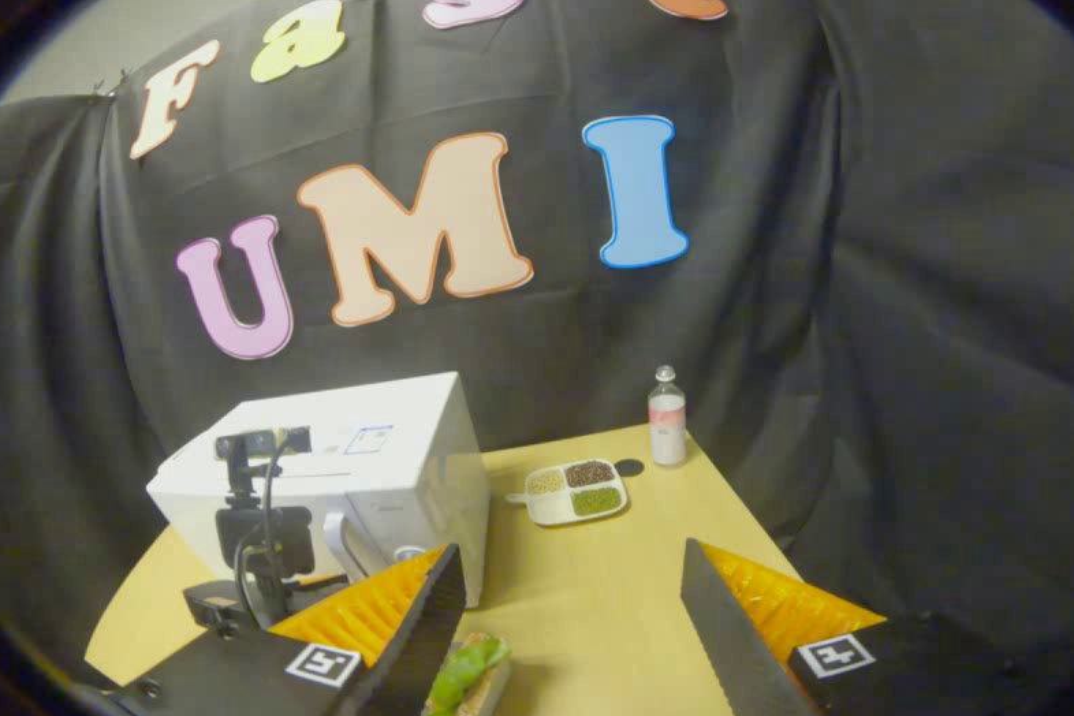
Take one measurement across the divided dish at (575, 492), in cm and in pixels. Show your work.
True size ≈ 17.1 cm
Edge pixels: (518, 502), (621, 483)
Apparent size = √((621 − 518)² + (502 − 483)²) = 105 px
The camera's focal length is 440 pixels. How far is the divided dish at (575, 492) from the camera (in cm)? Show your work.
Depth = focal length × true size / apparent size = 440 × 17.1 / 105 = 71.7 cm
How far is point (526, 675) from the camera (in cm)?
37.6
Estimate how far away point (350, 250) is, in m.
0.65
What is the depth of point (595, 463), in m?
0.74
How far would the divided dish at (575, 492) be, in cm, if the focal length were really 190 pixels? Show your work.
Depth = focal length × true size / apparent size = 190 × 17.1 / 105 = 30.9 cm
